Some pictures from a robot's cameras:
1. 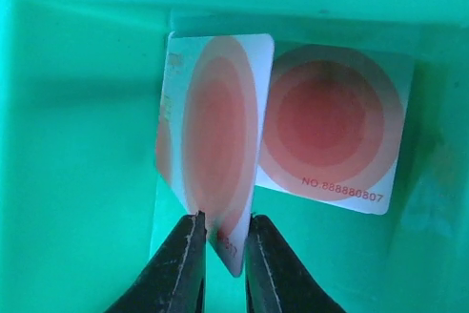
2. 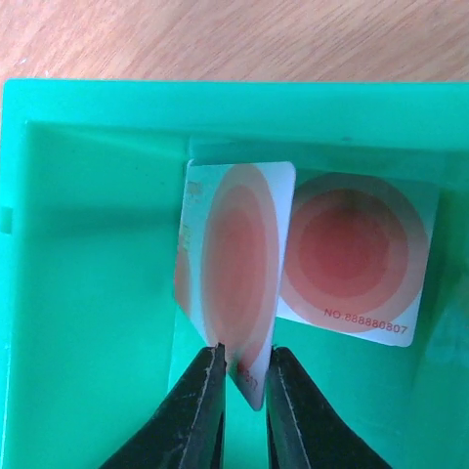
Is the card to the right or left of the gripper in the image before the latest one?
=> Right
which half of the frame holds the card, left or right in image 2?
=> Right
